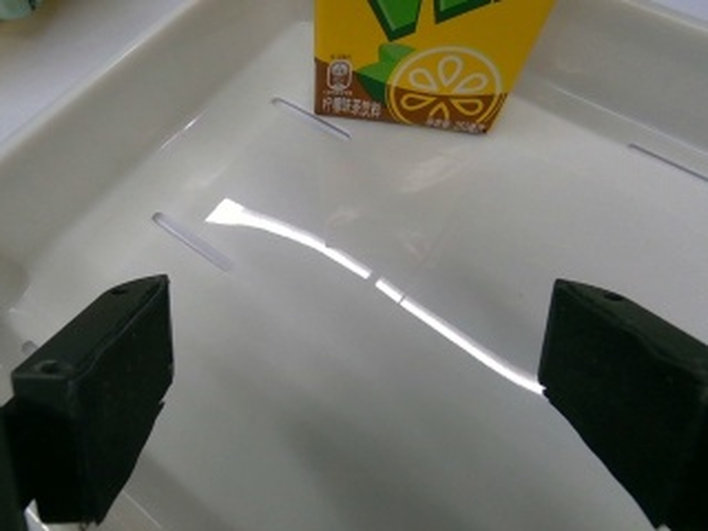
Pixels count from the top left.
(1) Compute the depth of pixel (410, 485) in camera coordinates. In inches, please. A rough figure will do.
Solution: 5
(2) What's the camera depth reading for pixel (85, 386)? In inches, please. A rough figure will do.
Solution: 2
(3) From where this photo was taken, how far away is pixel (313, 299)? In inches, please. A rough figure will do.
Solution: 6
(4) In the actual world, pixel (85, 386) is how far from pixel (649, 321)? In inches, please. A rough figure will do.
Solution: 3
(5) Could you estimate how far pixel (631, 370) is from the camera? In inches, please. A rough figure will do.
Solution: 3
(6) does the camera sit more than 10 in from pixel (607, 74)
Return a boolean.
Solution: False
